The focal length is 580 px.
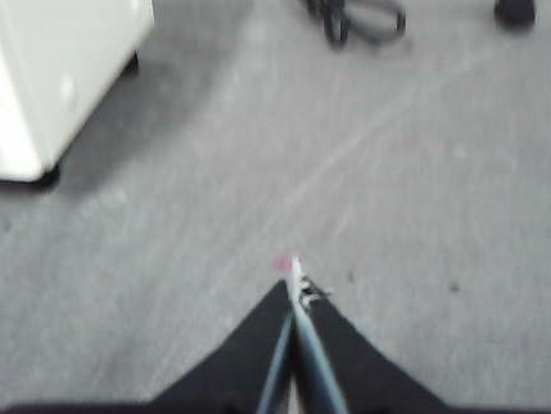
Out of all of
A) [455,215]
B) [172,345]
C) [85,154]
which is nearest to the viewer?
[172,345]

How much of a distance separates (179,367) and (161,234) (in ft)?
0.280

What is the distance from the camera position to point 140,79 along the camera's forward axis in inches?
17.65

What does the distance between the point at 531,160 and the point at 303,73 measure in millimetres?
183

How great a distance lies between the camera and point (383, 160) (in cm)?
36.9

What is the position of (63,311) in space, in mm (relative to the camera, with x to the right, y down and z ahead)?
(-101, 50, 284)

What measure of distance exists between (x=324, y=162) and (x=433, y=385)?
16.2 centimetres

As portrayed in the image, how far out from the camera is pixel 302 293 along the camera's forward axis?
0.396 feet

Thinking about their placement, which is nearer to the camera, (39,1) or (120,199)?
(39,1)

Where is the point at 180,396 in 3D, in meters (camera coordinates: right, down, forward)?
(-0.013, 0.026, 0.082)

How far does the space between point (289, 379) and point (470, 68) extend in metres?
0.398

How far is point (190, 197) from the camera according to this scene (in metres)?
0.345

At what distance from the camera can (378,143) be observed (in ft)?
1.254

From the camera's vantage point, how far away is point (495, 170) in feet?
1.176

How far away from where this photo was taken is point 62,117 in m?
0.328

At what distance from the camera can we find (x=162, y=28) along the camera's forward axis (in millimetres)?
515

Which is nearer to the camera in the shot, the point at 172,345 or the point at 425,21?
the point at 172,345

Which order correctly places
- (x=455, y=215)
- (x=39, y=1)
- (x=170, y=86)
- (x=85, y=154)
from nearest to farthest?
(x=39, y=1) < (x=455, y=215) < (x=85, y=154) < (x=170, y=86)

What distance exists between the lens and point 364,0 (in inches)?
20.51

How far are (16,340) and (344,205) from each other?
0.182 meters

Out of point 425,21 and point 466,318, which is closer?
point 466,318

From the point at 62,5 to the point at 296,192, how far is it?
0.540 feet

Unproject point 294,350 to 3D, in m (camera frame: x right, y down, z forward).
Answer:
(0.004, 0.029, 0.118)
